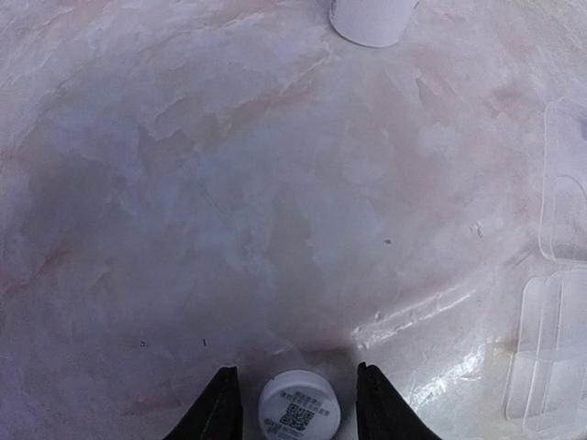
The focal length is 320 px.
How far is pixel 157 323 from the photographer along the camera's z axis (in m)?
0.099

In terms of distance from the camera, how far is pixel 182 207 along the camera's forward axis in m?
0.106

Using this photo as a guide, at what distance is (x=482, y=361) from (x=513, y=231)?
0.170 feet

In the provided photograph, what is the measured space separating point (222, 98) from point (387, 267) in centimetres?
8.4

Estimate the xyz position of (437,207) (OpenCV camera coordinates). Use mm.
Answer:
(51, -5, 108)

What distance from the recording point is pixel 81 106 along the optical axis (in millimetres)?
111

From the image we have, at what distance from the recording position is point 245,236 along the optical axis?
4.12 inches

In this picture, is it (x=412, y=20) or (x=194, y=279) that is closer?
(x=194, y=279)

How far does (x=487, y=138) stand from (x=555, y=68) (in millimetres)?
84

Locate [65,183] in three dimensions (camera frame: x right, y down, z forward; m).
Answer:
(-0.090, -0.015, 0.106)

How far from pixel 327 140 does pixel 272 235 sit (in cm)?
3.8

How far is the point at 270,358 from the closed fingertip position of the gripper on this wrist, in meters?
0.012

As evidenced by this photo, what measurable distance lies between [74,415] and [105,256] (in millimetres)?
68

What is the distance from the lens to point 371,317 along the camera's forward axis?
0.102m

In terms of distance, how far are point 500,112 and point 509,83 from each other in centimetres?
2.1

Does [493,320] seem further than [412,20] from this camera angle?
No

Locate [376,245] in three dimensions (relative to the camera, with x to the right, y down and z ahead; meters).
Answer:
(0.027, 0.008, 0.105)

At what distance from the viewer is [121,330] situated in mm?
98

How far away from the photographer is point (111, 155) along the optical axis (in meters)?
0.108

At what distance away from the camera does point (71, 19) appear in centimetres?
12.0

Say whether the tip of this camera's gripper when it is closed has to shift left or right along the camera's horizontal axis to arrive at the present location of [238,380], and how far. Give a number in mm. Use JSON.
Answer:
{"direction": "left", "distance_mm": 19}

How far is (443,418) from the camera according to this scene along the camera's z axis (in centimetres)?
9.6

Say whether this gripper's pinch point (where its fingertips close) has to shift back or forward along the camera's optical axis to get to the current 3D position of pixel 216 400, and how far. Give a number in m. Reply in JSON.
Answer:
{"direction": "back", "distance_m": 0.021}

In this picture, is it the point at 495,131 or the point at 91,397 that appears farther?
the point at 495,131

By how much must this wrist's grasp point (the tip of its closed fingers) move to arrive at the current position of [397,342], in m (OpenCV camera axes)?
(0.033, -0.010, 0.006)
